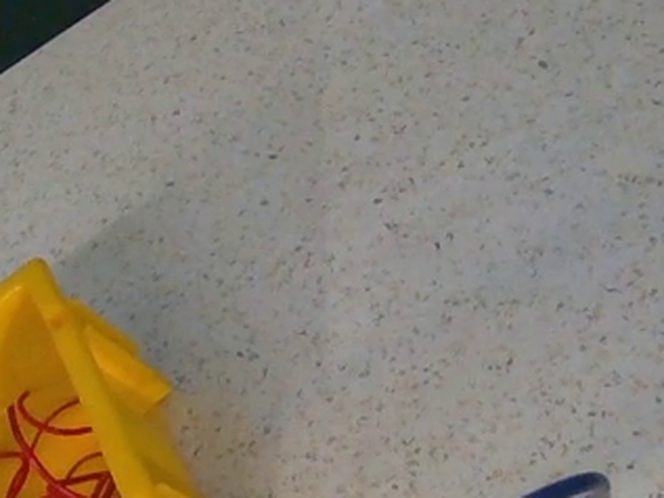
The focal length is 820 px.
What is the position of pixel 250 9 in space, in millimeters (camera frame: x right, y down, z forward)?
(-45, -132, 475)

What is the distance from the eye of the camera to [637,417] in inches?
11.31

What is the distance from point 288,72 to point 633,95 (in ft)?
0.579

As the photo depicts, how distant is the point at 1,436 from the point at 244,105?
201 millimetres

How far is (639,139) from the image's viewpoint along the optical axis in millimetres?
344

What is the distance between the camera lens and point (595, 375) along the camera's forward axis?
30.1cm

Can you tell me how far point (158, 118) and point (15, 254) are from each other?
10.5cm

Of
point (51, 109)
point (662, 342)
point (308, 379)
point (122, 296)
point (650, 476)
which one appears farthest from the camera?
point (51, 109)

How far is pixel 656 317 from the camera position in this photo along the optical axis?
0.303 metres

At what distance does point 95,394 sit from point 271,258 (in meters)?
0.122

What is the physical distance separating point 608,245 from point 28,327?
23.5cm

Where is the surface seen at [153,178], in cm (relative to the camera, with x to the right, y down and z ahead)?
(-9.2, -3.5, 43.8)

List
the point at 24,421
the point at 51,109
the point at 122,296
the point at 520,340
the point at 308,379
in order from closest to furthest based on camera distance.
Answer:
1. the point at 520,340
2. the point at 308,379
3. the point at 24,421
4. the point at 122,296
5. the point at 51,109

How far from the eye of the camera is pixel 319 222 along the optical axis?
385mm

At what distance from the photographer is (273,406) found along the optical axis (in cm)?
34.6

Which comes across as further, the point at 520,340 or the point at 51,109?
the point at 51,109

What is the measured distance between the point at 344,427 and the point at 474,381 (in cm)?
5.6

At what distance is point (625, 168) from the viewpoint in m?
0.339

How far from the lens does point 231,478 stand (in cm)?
33.6

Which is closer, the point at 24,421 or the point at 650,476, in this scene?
the point at 650,476

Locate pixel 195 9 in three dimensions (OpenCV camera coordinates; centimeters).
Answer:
(-7.7, -13.6, 49.2)

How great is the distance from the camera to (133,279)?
0.410 m
